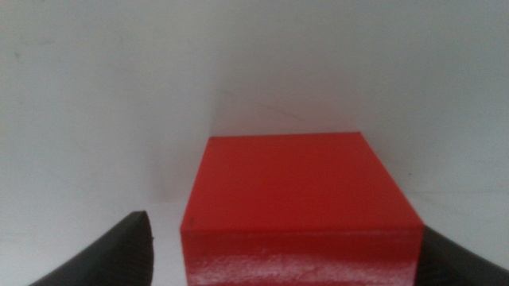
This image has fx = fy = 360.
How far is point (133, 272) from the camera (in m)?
0.10
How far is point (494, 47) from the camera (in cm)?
10.8
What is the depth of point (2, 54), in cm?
11.0
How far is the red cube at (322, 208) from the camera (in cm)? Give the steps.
Physical size ≈ 5.2 cm
Opposite edges: (186, 208), (412, 208)
Size in the image = 412 - 186 = 226 px
Depth = focal length * physical size / size in the image = 360 * 5.2 / 226 = 8.3 cm
